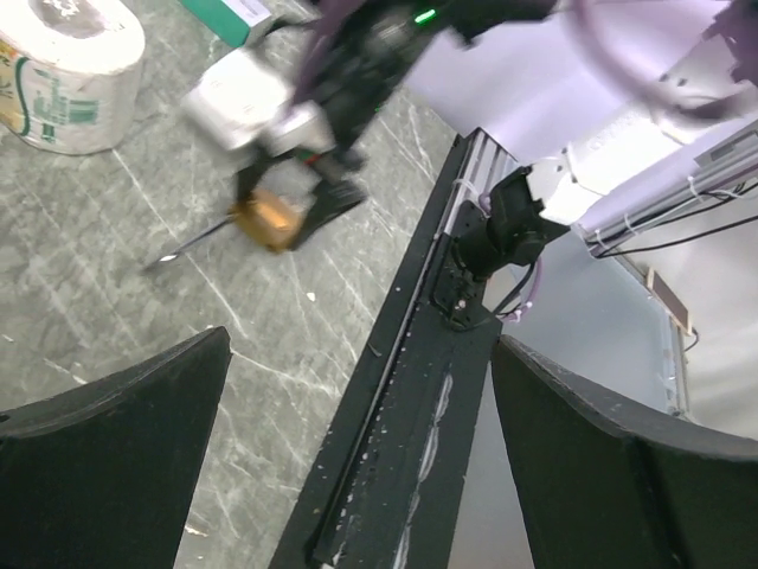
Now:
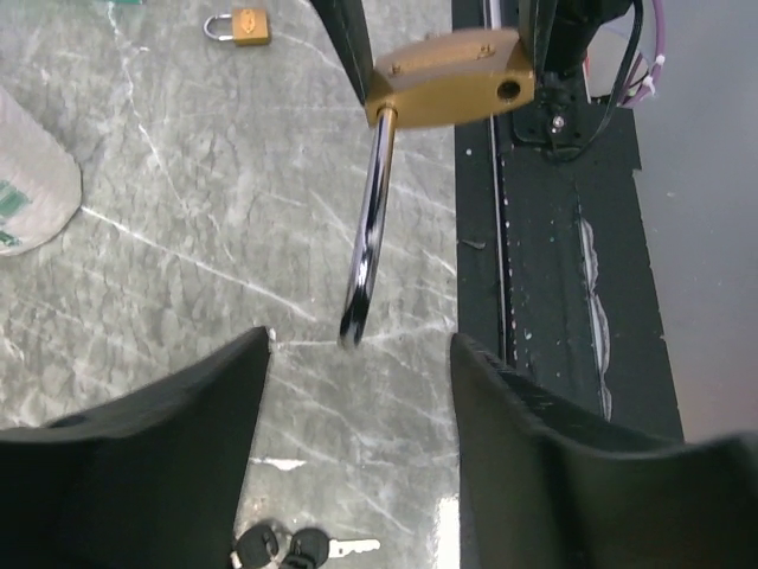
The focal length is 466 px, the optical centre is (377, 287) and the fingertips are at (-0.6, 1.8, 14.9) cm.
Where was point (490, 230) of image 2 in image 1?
[388, 347]
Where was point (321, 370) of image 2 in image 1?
[232, 376]
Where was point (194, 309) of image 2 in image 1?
[159, 277]
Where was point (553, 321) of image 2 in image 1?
[403, 430]
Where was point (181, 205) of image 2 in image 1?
[191, 198]
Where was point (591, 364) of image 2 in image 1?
[414, 472]
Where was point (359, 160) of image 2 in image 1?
[329, 249]
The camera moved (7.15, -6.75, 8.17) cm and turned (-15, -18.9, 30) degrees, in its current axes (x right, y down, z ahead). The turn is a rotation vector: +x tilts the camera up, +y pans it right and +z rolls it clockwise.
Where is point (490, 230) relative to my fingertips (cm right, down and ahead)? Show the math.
Same point in image 1: (388, 347)
Lens distortion: small
Corrected for the turn = (388, 347) rotated by (15, 18.9, -30) degrees = (541, 172)
Disparity in y = 172 - 230 = -58 px
Pixels from centre = 172 - 287 = -115 px
Depth = (focal length * move down - pixels from centre * move ahead) / disparity = (466 * (-6.75) - (-115) * 8.17) / (-58) = (-3145.5 - (-939.55)) / (-58) = -2205.95 / (-58) = 38.0 cm
Right of the camera = (x - centre x) * depth / focal length = (490 - 377) * 38.0 / 466 = 9.2 cm
Down from the camera = (y - centre y) * depth / focal length = (230 - 287) * 38.0 / 466 = -4.6 cm
From the fingertips = (right, down, depth) - fingertips = (9.2, -4.6, 38.0) - (-0.6, 1.8, 14.9) = (9.8, -6.4, 23.1) cm
Between the fingers? no
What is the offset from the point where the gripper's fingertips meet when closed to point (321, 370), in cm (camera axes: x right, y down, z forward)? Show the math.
Same point in image 1: (232, 376)
Lens distortion: small
Corrected for the turn = (232, 376) rotated by (15, 18.9, -30) degrees = (415, 275)
Disparity in y = 275 - 370 = -95 px
Pixels from centre = 275 - 287 = -12 px
Depth = (focal length * move down - pixels from centre * move ahead) / disparity = (466 * (-6.75) - (-12) * 8.17) / (-95) = (-3145.5 - (-98.04)) / (-95) = -3047.46 / (-95) = 32.1 cm
Right of the camera = (x - centre x) * depth / focal length = (321 - 377) * 32.1 / 466 = -3.9 cm
Down from the camera = (y - centre y) * depth / focal length = (370 - 287) * 32.1 / 466 = 5.7 cm
From the fingertips = (right, down, depth) - fingertips = (-3.9, 5.7, 32.1) - (-0.6, 1.8, 14.9) = (-3.3, 3.9, 17.2) cm
Between the fingers? no
